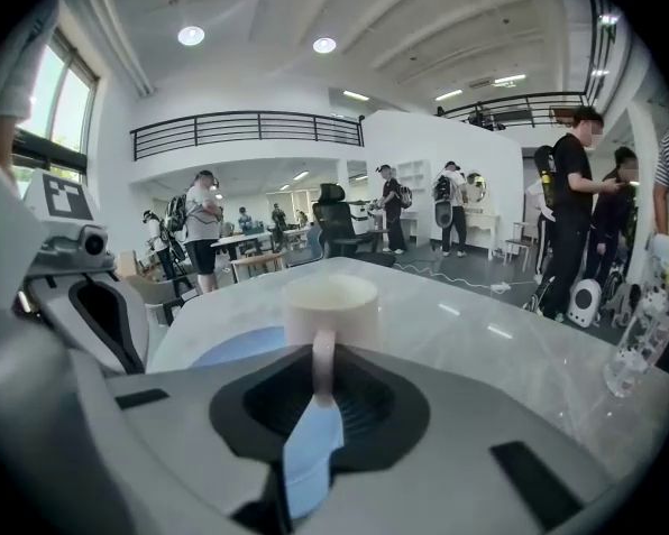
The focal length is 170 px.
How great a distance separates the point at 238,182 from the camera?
4569 mm

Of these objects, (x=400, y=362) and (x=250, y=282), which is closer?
(x=400, y=362)

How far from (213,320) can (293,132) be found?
4726 millimetres

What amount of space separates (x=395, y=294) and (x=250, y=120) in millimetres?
4844

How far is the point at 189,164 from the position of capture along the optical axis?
256.7cm

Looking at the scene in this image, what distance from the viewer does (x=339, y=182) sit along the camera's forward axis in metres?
4.476

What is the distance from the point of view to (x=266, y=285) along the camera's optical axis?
51.9 cm

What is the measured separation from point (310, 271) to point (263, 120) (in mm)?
4618

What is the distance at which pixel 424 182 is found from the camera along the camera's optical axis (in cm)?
326.4

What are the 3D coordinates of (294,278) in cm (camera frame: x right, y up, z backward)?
(-13.3, -3.8, -55.6)

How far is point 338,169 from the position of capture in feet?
14.327

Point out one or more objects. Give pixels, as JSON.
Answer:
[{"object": "cup", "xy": [329, 306]}]

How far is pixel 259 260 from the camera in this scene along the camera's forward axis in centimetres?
105.7

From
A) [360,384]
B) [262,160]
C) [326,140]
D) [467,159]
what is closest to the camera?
[360,384]

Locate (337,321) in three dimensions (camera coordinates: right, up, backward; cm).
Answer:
(0.2, -3.6, -11.0)

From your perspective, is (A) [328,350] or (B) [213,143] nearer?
(A) [328,350]

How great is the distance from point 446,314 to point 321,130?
5.250 meters

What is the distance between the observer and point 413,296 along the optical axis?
377mm
